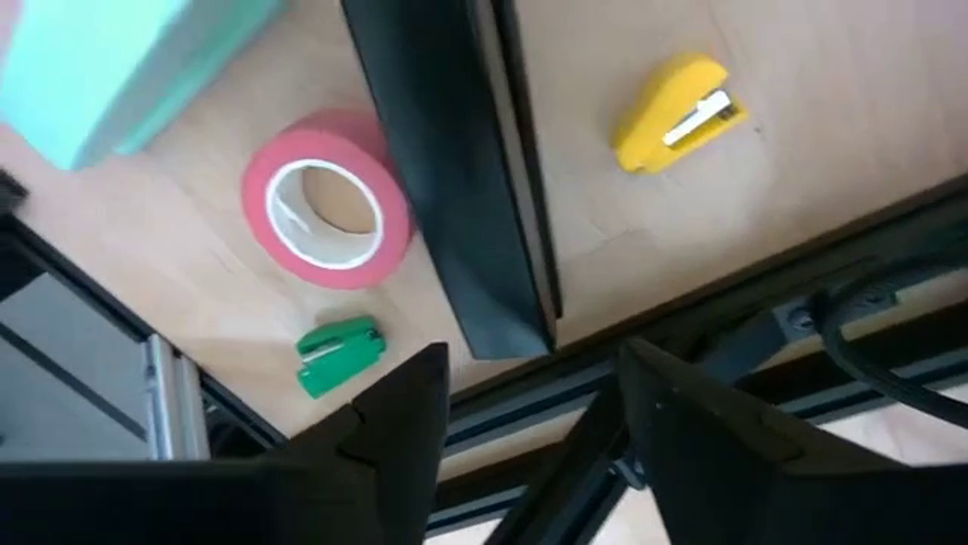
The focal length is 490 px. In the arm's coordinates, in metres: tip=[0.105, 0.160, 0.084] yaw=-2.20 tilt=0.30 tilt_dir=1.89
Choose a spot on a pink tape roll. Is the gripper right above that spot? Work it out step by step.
Pink tape roll: pixel (335, 141)
Spot straight below the gripper: (556, 191)
Gap right in the picture: about -0.071 m
Gap up in the picture: about 0.023 m
Picture right, in the arm's axes = (cos(yaw), sin(yaw)) = (cos(-2.20), sin(-2.20)) = (-0.589, -0.808)
Picture up, in the arm's axes = (-sin(yaw), cos(yaw)) = (0.808, -0.589)
Move = gap right * picture right + gap up * picture up = -0.071 * (-0.589, -0.808) + 0.023 * (0.808, -0.589) = (0.060, 0.044) m
Goal = tip + move = (0.105, 0.160) + (0.060, 0.044) = (0.165, 0.204) m
Length of the move = sqrt(0.060^2 + 0.044^2) = 0.074 m
Lined up (within 0.02 m)? 0.074 >= 0.02, so no
